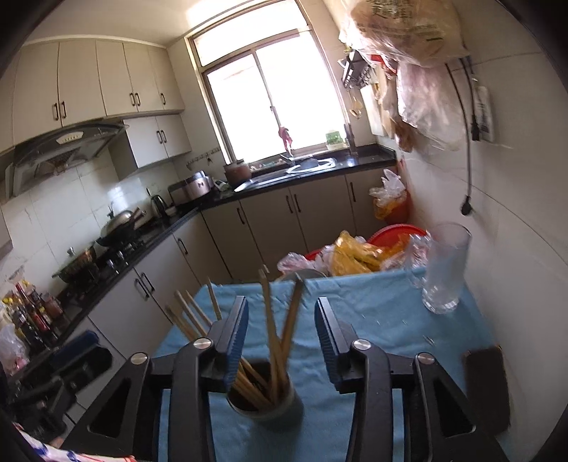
> From the camera, how far is the point at (335, 332)?
1: 4.0 cm
2: 8.5 cm
2: 8.5 cm
> Compute the depth of the point at (451, 338) in camera coordinates.
1: 12.8 cm
2: 52.6 cm
3: 25.9 cm
4: 106.9 cm
3: 25.9 cm
> How far does the camera sit from the point at (397, 286)?
1: 86.0 cm
2: 41.4 cm
3: 178.7 cm
4: 19.9 cm
2: 41.4 cm
> For this image, is the camera closer to the point at (174, 167) or not, when compared with the point at (294, 402)?
1: No
2: Yes
1: No
> What's the camera depth reading for the point at (131, 221)?
1: 158.6 cm
2: 112.7 cm
2: 112.7 cm
> Estimate depth: the point at (220, 161).
1: 63.8 cm
2: 91.9 cm
3: 132.4 cm
4: 190.8 cm
4: 190.8 cm
> Taking depth into account, what's the distance between the point at (397, 286) and the point at (131, 221)?
1: 139.9 cm
2: 221.4 cm
3: 88.4 cm
4: 55.8 cm
1: 139.9 cm
> Estimate the real-world distance between the point at (335, 332) and the point at (220, 161).
1: 355.7 cm
2: 209.0 cm
3: 122.8 cm
2: 209.0 cm
